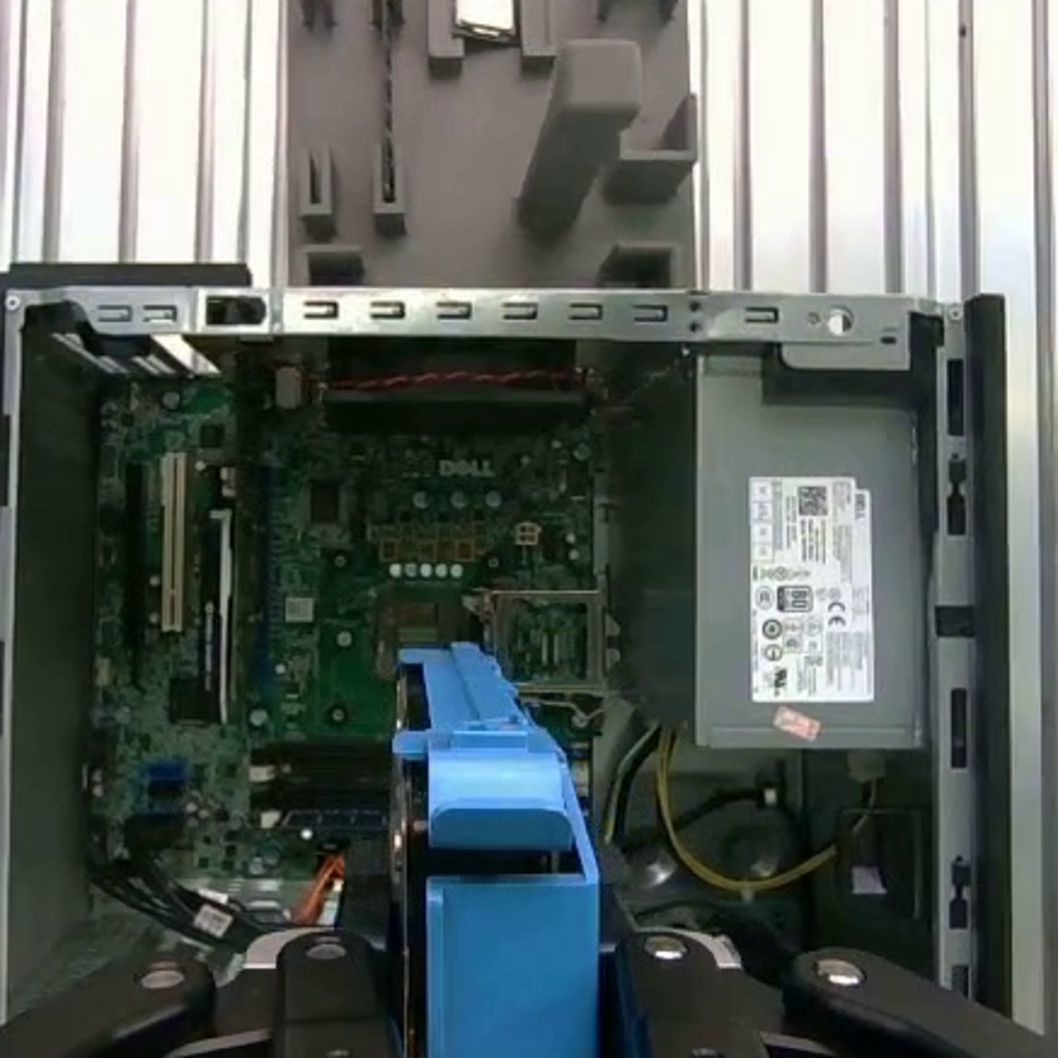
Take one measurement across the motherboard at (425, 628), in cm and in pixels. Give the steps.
Physical size ≈ 24.4 cm
Endpoints: (98, 618), (604, 634)
Size in pixels = √((604 − 98)² + (634 − 618)²) = 506 px
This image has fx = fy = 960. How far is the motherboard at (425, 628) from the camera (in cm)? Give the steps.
Distance from the camera = focal length × physical size ÷ size in pixels = 960 × 24.4 ÷ 506 = 46.3 cm
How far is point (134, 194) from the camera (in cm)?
49.7
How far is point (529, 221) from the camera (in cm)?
48.8
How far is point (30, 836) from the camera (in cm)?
35.0
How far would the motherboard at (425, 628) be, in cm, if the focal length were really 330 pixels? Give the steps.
Distance from the camera = focal length × physical size ÷ size in pixels = 330 × 24.4 ÷ 506 = 15.9 cm
